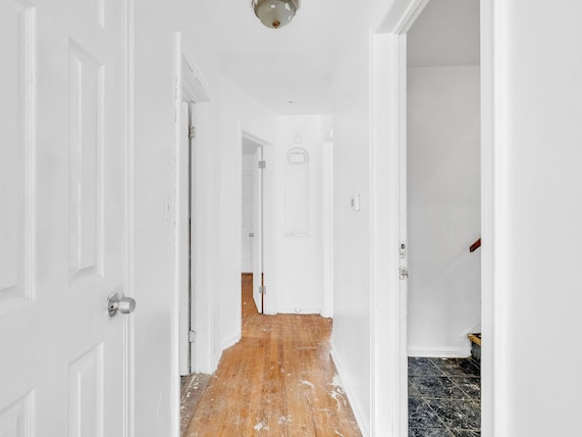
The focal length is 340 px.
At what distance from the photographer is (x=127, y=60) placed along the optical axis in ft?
3.58

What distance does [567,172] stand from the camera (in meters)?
0.54

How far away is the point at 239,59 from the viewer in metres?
2.72

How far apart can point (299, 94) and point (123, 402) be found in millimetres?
2989

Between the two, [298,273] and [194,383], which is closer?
[194,383]

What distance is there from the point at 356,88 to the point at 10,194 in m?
1.77

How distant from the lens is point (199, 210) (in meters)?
2.45

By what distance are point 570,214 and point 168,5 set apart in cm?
171

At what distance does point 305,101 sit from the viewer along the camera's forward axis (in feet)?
11.7

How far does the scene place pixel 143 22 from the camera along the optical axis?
4.10ft

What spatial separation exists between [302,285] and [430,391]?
6.38ft

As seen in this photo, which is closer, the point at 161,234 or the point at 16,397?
the point at 16,397

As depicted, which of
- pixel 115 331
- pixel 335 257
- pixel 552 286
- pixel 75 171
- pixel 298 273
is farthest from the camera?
pixel 298 273

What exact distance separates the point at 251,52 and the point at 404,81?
149 centimetres

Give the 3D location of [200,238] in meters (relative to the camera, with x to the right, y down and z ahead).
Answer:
(-0.65, 0.14, 2.46)

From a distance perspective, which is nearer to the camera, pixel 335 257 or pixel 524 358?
pixel 524 358

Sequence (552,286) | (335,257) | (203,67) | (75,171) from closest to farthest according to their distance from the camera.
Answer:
(552,286) → (75,171) → (203,67) → (335,257)

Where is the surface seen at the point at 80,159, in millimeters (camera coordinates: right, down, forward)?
(-508, -141, 833)

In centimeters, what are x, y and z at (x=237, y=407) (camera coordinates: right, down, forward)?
(-31, 113, 203)

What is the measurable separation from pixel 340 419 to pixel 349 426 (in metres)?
0.08

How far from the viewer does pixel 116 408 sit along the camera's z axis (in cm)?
101

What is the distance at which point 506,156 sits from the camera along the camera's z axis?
680 millimetres

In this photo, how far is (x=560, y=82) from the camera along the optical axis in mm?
548
